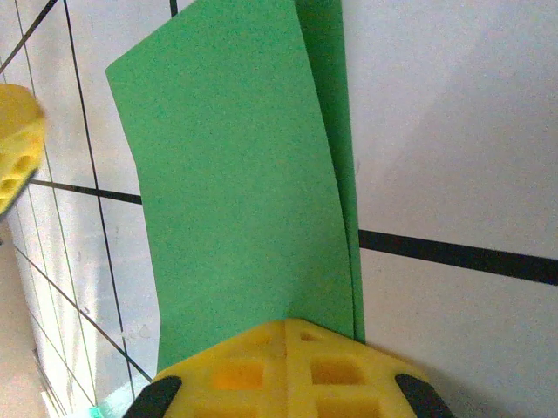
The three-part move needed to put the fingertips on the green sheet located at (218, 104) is two centimetres left, six centimetres up and two centimetres forward.
